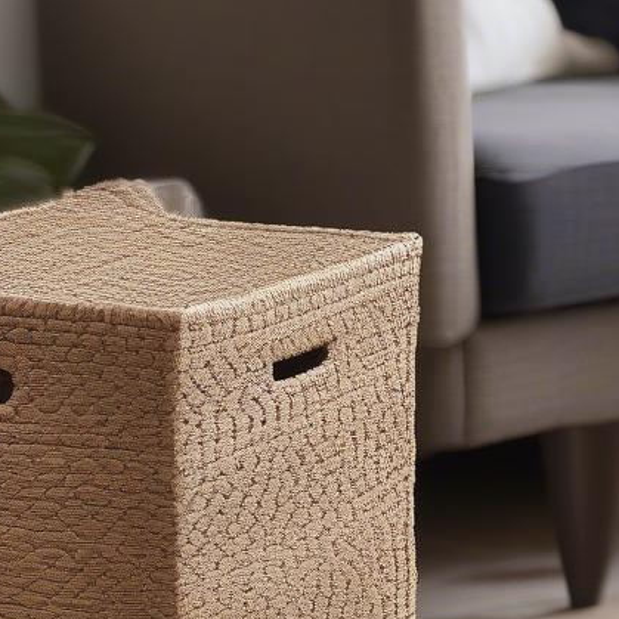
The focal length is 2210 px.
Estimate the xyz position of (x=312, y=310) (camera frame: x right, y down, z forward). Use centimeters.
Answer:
(0, 0, 166)

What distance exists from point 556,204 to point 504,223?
57mm

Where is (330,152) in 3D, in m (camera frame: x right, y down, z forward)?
(0.02, -0.16, 2.26)

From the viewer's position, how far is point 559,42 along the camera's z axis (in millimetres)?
2861

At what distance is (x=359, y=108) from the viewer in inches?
87.1

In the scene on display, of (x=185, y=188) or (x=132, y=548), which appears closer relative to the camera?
(x=132, y=548)

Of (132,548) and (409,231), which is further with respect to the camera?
(409,231)

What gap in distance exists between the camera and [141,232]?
188 centimetres

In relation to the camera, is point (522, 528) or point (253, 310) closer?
point (253, 310)

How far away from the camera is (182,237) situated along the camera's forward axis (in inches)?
73.1

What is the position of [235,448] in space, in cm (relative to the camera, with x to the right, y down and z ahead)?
(-5, 10, 157)

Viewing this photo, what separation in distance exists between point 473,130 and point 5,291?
80 centimetres

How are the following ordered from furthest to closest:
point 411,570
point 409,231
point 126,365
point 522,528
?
point 522,528 → point 409,231 → point 411,570 → point 126,365

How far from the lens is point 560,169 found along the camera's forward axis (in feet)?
7.30

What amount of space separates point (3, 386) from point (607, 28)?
145 cm

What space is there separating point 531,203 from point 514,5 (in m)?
0.63

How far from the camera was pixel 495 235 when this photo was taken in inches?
86.8

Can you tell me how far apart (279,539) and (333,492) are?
0.28ft

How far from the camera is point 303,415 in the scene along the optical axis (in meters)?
1.66

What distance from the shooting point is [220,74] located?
242 cm

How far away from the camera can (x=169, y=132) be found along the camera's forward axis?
249 cm

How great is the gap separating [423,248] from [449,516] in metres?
0.75

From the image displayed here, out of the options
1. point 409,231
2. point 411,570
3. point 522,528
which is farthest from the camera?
point 522,528
